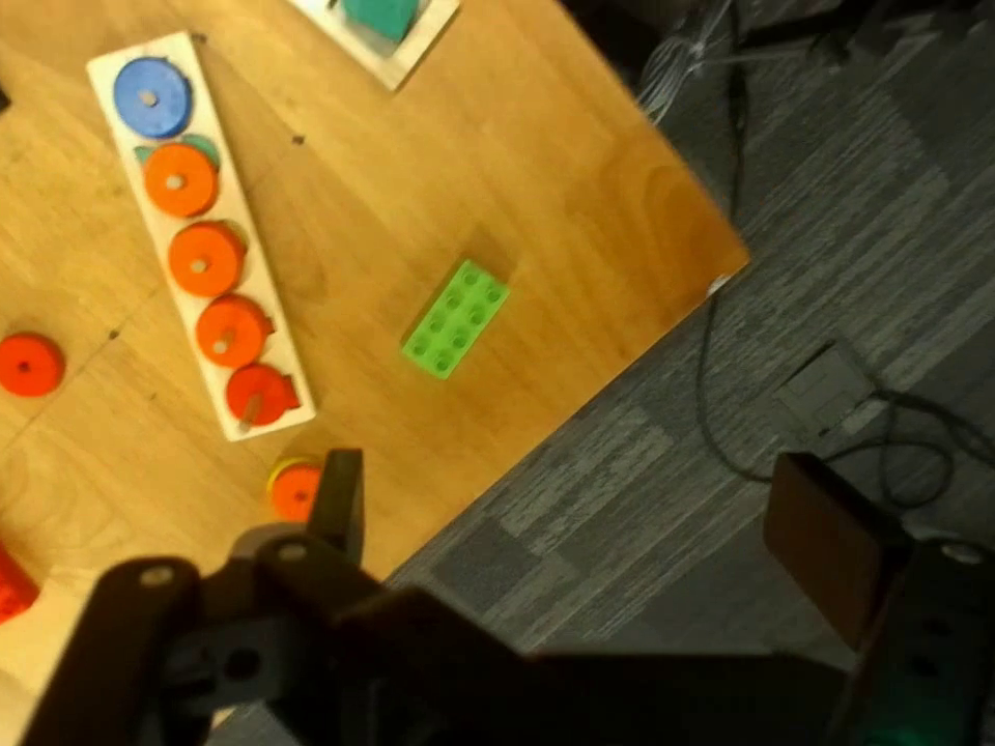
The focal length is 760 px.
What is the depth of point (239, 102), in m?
0.399
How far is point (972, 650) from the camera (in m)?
0.088
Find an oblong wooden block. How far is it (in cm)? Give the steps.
Location: (231, 203)
Opposite edges: (136, 45), (266, 433)
Apparent size = √((266 − 136)² + (433 − 45)²) = 409 px
Real size ≈ 21.2 cm
Distance from the camera = focal length × real size ÷ apparent size = 760 × 21.2 ÷ 409 = 39.4 cm
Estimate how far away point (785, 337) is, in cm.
137.1
